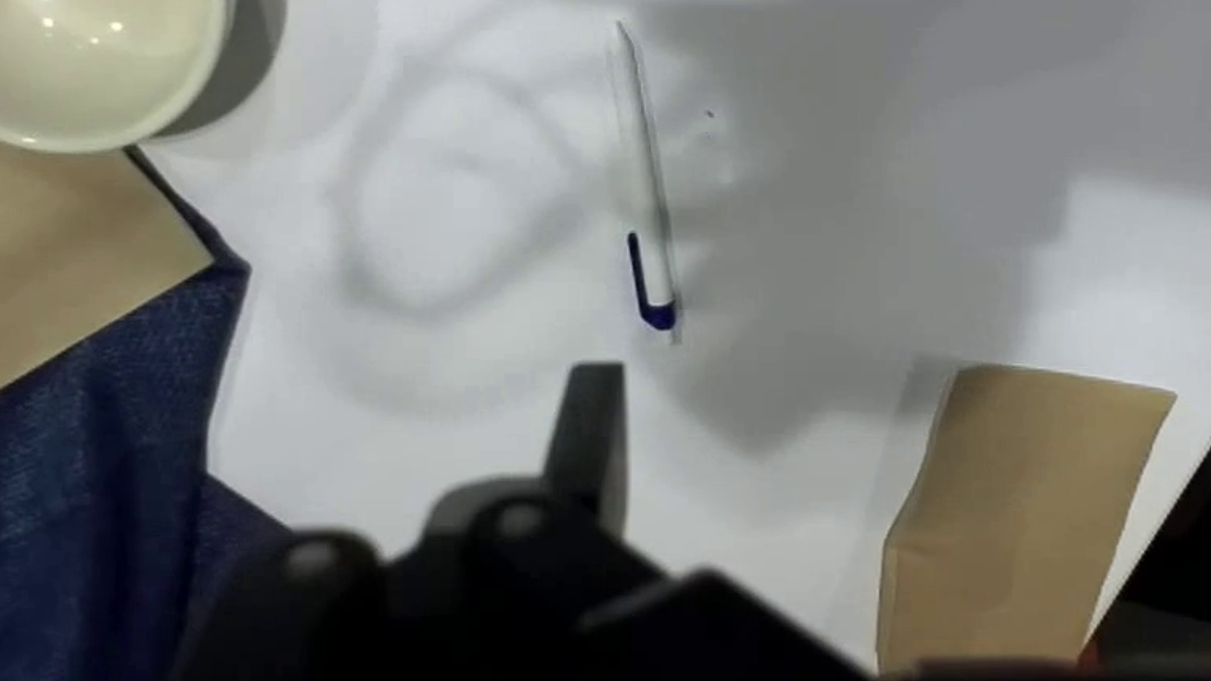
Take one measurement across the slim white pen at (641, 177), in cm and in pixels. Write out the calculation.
Real size: about 12.8 cm
Opposite edges: (627, 34), (657, 329)
Size in the image = sqrt((657 - 627)^2 + (329 - 34)^2) = 297 px
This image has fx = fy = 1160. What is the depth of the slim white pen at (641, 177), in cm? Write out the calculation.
Depth = focal length * real size / size in the image = 1160 * 12.8 / 297 = 50.0 cm
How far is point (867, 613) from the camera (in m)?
0.59
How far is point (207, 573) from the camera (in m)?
0.56
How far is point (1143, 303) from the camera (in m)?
0.51
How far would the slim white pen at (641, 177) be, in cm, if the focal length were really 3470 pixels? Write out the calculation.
Depth = focal length * real size / size in the image = 3470 * 12.8 / 297 = 149.5 cm
